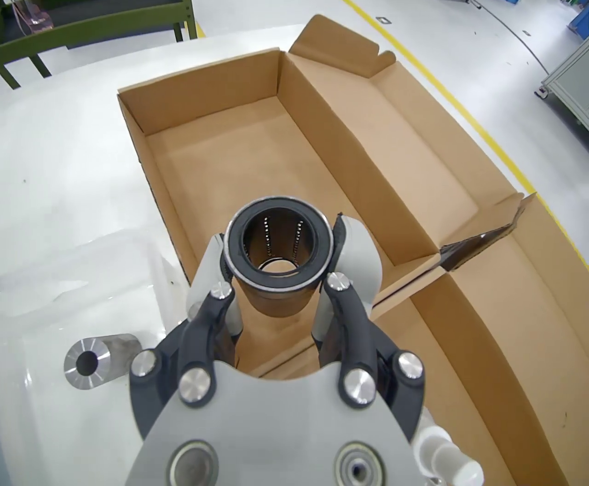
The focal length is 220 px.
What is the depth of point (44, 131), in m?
0.288
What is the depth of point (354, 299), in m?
0.083
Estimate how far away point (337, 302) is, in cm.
8.2
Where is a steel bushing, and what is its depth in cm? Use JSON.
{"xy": [91, 361], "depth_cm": 16.3}
